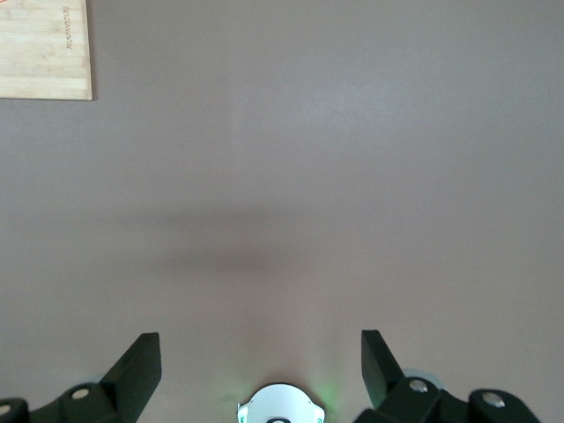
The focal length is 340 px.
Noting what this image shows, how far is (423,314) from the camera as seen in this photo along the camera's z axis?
0.696 m

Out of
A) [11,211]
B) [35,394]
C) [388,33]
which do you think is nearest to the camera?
[388,33]

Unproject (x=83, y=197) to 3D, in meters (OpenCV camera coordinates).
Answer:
(-0.396, -0.030, 0.667)

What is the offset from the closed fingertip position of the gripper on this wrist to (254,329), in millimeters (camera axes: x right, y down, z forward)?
(-52, 184, 549)

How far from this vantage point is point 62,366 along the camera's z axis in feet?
2.432

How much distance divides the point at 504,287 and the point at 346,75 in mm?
522

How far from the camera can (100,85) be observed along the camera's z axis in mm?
624

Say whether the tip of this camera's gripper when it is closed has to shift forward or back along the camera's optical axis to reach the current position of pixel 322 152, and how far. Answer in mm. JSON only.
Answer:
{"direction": "forward", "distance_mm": 475}

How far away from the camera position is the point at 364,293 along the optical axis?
691mm

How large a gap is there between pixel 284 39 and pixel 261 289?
0.476 m

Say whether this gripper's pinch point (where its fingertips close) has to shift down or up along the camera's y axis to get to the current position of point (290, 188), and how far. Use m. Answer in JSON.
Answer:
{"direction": "up", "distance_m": 0.107}

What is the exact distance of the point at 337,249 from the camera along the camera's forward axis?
67.5cm

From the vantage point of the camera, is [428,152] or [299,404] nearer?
[428,152]

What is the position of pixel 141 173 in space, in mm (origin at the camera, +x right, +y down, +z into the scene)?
(-275, -77, 655)

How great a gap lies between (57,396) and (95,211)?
44.2 centimetres

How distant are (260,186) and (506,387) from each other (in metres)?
0.676

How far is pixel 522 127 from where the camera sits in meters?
0.621

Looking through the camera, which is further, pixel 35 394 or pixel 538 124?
pixel 35 394

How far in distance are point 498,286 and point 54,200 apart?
0.903 metres

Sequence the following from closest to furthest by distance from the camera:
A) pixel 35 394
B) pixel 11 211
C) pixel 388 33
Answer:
pixel 388 33
pixel 11 211
pixel 35 394

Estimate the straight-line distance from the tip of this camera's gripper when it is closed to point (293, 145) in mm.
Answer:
510

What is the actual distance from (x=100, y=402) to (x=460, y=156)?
2.221 ft

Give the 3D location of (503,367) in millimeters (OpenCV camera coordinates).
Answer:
(465, 326, 715)

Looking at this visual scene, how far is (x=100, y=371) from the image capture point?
74.2 cm

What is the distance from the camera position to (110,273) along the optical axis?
0.697 meters

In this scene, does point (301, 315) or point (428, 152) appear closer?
point (428, 152)

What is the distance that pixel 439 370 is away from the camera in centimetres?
72.0
